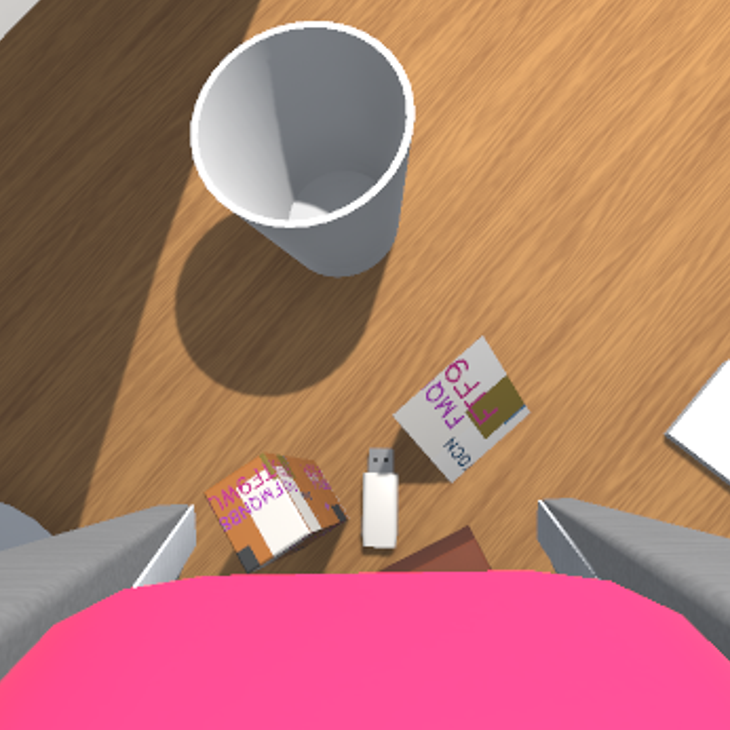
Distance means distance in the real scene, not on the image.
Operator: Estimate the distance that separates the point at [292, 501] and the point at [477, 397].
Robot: about 104 millimeters
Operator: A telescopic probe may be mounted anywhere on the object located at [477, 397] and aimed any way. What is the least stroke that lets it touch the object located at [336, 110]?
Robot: about 67 millimeters
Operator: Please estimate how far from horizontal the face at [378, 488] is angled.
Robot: about 0°
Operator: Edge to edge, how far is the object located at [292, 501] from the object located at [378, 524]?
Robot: about 7 millimeters
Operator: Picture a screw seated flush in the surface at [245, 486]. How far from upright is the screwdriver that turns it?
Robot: about 0°
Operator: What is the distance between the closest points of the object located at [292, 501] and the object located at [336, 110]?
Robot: about 86 millimeters
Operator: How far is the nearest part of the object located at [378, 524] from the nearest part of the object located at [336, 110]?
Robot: about 92 millimeters
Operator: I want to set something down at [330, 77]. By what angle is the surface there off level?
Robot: about 82°
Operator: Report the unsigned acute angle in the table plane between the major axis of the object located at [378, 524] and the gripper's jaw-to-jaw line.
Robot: about 88°
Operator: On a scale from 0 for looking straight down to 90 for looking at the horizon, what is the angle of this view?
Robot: about 13°
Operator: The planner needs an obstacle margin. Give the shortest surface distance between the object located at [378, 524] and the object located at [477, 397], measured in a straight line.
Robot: about 11 millimeters
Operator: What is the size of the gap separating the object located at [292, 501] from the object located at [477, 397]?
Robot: about 47 millimeters
